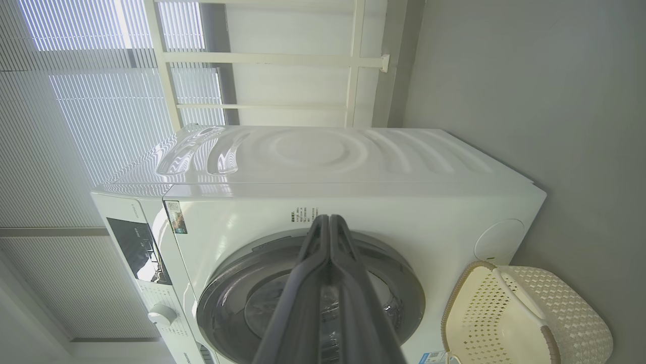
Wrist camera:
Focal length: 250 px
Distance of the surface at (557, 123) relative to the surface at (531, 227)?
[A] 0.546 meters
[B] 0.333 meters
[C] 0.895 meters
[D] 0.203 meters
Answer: [D]
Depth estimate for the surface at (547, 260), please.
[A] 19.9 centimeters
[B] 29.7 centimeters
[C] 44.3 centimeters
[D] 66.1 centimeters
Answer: [C]
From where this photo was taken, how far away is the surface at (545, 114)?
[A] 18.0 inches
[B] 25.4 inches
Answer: [A]
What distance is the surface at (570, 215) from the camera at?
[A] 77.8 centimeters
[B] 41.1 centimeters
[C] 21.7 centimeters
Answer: [B]
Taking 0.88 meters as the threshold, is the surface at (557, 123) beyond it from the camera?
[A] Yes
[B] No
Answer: [B]
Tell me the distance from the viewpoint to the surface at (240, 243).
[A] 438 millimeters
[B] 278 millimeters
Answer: [A]
